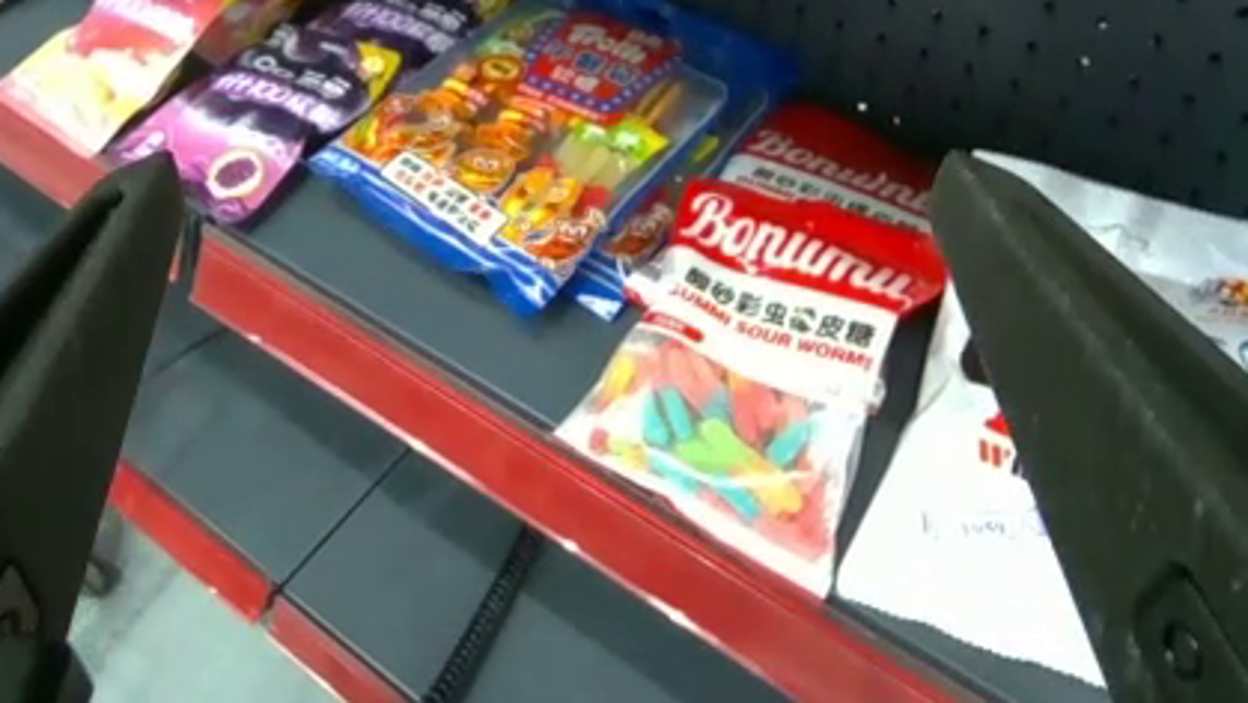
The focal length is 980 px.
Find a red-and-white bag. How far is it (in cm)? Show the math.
Position in the image: (763, 329)
Endpoints: (637, 325), (869, 412)
Span in the image = sqrt((869 - 637)^2 + (412 - 325)^2) = 248 px
Real span: about 10.3 cm
Depth = focal length * real span / span in the image = 980 * 10.3 / 248 = 40.7 cm
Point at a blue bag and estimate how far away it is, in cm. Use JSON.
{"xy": [552, 102], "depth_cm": 55.4}
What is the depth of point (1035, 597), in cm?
37.4
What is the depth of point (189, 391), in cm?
95.5
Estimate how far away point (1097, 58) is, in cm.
49.5
